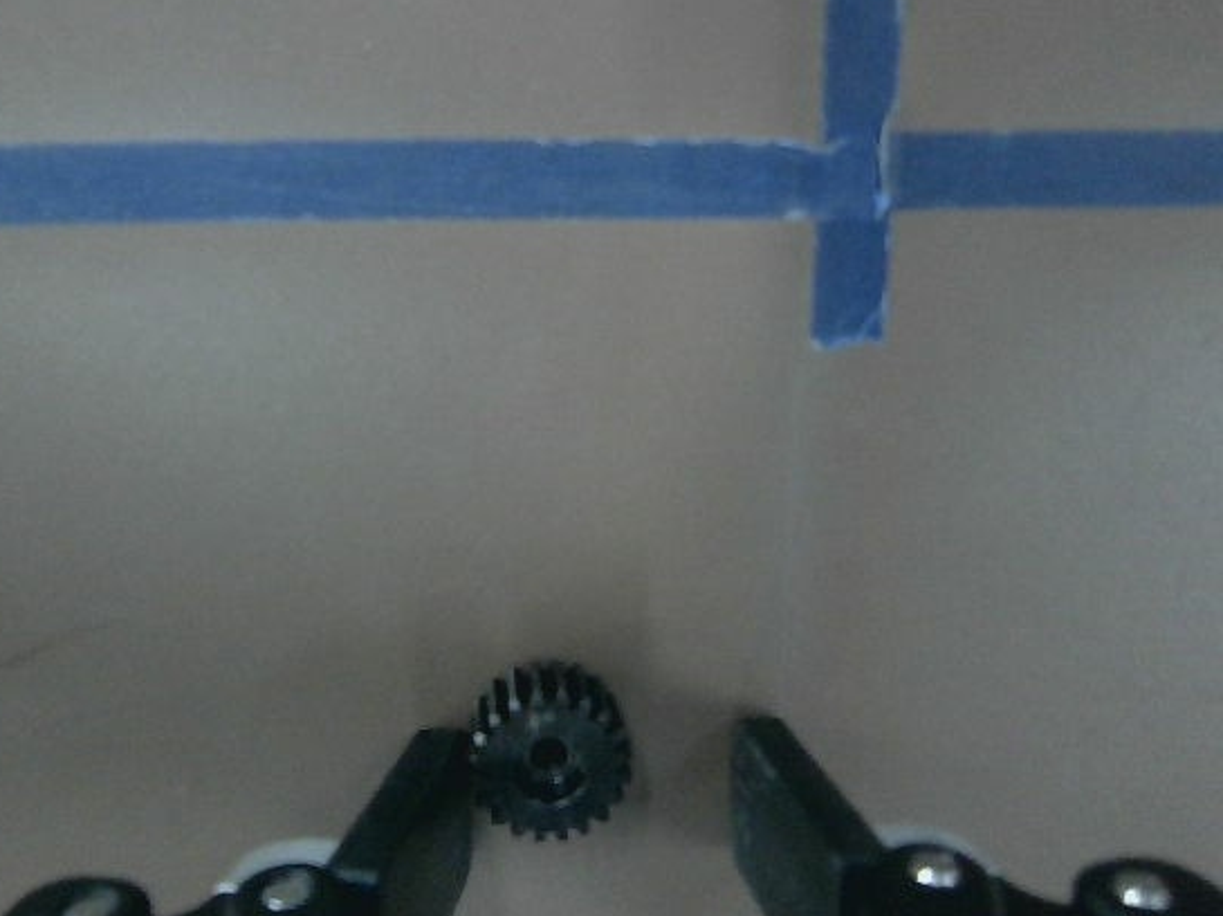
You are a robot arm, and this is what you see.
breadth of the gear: 2.1 centimeters
